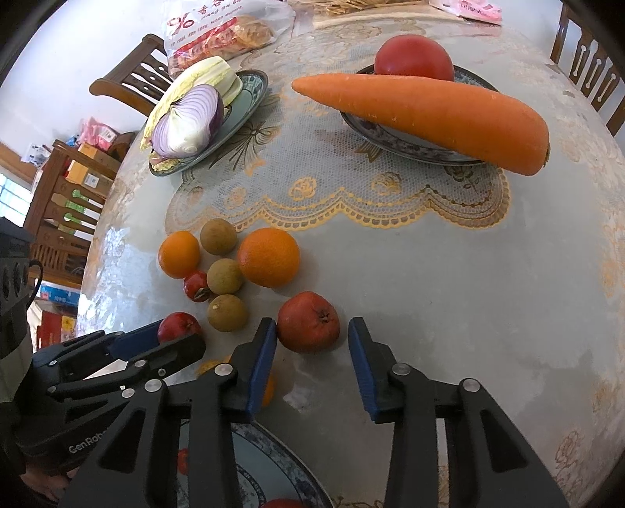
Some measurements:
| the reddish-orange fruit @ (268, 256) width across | 3.6 centimeters |
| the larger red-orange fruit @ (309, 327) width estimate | 3.1 centimeters |
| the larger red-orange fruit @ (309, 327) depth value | 10.9 centimeters |
